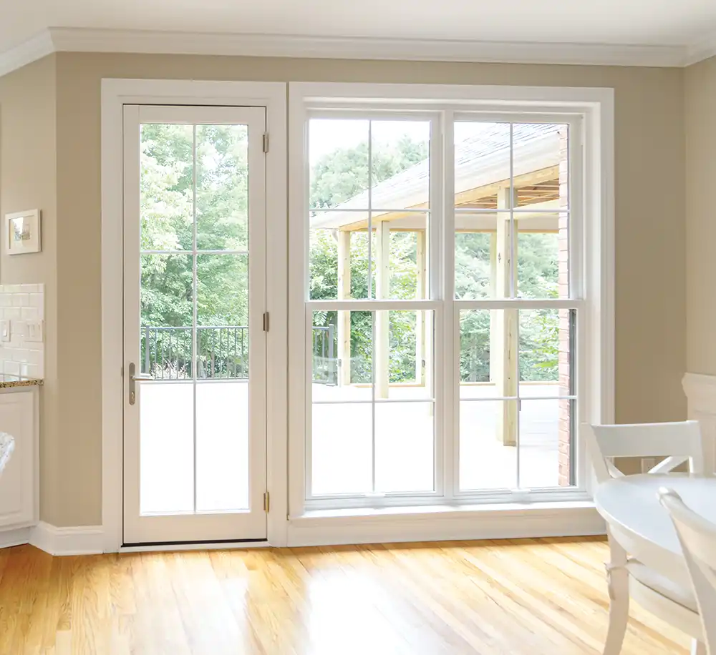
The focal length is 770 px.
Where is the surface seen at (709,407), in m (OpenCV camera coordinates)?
(1.87, 0.43, 4.12)

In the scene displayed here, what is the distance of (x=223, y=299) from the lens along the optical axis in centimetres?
405

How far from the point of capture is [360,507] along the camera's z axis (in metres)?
4.23

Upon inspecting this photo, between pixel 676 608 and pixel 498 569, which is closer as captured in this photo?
pixel 676 608

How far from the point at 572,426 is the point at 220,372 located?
1994 mm

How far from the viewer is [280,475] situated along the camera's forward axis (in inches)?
160

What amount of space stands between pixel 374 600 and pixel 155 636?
0.92m

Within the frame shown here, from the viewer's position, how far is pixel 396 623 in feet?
10.1

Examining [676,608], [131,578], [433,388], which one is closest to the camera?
[676,608]

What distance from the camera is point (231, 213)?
4.07 m

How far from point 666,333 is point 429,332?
132cm

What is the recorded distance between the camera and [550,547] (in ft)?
13.3

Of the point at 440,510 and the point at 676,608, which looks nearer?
the point at 676,608

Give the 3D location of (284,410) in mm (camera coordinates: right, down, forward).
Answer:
(-386, 438, 4059)

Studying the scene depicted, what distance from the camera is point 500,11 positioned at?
361 centimetres

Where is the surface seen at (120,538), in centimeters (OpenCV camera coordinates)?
(-122, 109, 398)

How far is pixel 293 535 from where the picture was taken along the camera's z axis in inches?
161

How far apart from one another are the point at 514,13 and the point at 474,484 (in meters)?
2.46

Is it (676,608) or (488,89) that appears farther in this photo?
(488,89)

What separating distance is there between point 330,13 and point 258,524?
2590 millimetres

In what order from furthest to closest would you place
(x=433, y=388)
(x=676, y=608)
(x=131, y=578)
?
1. (x=433, y=388)
2. (x=131, y=578)
3. (x=676, y=608)

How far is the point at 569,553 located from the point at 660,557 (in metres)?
2.37

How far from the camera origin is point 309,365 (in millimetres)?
4137
